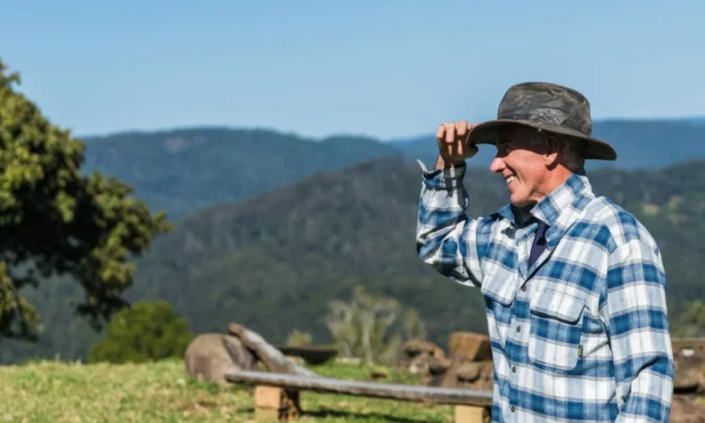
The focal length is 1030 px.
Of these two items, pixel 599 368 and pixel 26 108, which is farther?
pixel 26 108

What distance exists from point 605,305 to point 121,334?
2459 centimetres

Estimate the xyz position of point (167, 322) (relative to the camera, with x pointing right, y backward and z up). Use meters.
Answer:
(-4.98, -27.77, -3.01)

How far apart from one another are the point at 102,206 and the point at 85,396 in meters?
20.7

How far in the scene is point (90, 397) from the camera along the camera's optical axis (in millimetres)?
11578

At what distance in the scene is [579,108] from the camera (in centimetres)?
409

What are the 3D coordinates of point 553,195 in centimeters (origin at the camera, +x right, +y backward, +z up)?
(79, -406, 6)

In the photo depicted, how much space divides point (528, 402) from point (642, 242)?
0.76 metres

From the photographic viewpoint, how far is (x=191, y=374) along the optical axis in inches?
523

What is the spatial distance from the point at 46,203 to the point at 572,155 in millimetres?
26652

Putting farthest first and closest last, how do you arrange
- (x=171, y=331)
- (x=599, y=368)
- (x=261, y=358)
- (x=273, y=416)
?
1. (x=171, y=331)
2. (x=261, y=358)
3. (x=273, y=416)
4. (x=599, y=368)

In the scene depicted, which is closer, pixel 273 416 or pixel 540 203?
pixel 540 203

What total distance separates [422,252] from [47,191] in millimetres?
26391

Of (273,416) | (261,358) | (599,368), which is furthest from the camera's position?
(261,358)

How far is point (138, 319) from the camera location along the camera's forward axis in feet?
91.8

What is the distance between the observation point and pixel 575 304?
382cm

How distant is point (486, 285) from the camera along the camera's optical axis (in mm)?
4289

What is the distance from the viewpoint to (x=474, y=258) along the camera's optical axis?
452 centimetres

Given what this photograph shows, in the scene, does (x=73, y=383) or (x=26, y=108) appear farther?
(x=26, y=108)

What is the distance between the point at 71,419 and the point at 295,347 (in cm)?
679

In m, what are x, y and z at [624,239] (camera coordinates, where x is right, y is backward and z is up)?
(1.00, -3.79, -0.10)

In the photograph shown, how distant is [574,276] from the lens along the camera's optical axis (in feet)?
12.7

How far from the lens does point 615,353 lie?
12.3 ft
